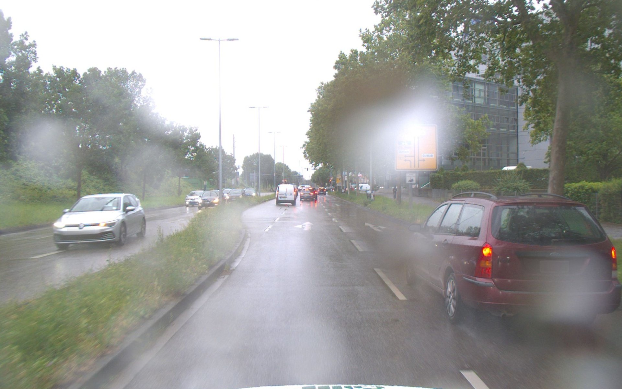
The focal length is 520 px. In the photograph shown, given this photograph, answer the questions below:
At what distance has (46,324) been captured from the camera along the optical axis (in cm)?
422

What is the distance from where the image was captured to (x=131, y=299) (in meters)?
5.67

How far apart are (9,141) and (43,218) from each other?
3.85 meters

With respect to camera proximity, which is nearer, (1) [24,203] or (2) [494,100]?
(2) [494,100]

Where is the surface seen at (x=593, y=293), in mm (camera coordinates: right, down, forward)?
(2268, 794, 4284)

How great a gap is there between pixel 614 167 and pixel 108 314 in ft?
140

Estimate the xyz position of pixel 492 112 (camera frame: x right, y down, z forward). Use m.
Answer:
(10.42, -4.45, 30.89)

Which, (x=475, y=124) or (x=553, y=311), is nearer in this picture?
(x=553, y=311)

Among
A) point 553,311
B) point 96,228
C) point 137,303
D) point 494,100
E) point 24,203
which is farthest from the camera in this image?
point 24,203

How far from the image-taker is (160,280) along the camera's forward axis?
22.5 ft

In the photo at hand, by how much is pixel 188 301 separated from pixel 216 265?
282cm

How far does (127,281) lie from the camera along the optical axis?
6.46 meters

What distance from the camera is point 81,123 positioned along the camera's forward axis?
1377 inches

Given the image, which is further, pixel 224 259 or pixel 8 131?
pixel 8 131

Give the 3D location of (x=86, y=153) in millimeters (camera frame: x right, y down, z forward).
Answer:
(-16122, -2566, 36766)

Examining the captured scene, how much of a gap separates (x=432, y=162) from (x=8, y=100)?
2271 cm

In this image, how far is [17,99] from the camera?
23.8 metres

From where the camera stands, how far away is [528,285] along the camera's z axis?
16.3 feet

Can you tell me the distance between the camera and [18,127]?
2447 centimetres

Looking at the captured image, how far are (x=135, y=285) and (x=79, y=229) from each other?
356 inches

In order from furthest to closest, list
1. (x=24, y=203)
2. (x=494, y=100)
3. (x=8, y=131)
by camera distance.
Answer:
(x=24, y=203) > (x=494, y=100) > (x=8, y=131)

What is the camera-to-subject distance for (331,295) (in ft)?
25.6

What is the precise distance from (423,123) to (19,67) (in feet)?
75.6
